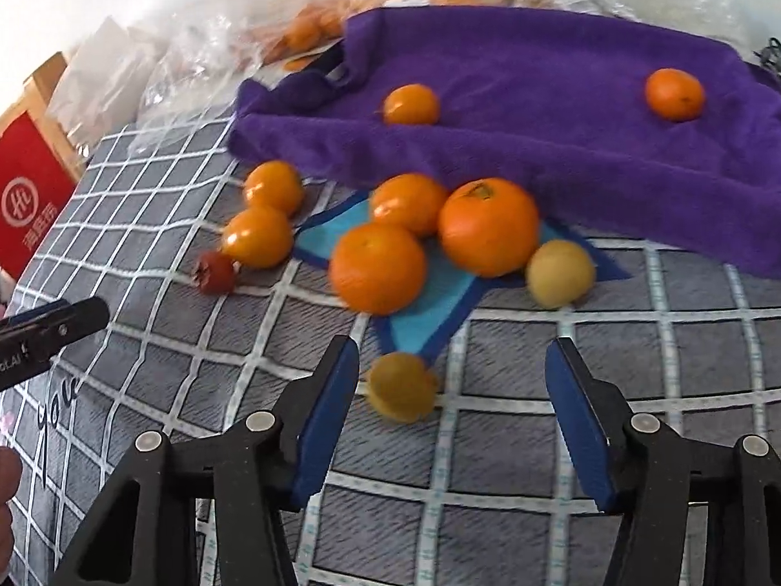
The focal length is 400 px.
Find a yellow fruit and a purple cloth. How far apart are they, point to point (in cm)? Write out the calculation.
Yellow fruit: pixel (559, 273), depth: about 14.8 cm
Purple cloth: pixel (541, 93), depth: about 25.8 cm
Difference across the image: about 11.7 cm
Depth difference = 25.8 - 14.8 = 11.0 cm
Total distance = sqrt(difference across the image^2 + depth difference^2) = sqrt(11.7^2 + 11.0^2) = 16.1 cm
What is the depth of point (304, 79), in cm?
25.9
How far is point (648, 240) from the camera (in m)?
0.17
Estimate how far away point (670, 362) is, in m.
0.13
